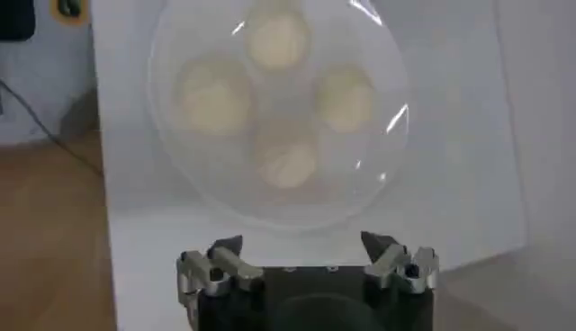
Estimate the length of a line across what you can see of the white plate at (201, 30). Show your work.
Real span: about 30.5 cm
Edges: (153, 114), (408, 114)
Span in pixels = 408 - 153 = 255 px
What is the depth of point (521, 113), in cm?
47.0
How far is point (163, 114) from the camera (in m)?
0.289
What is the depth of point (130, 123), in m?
0.297
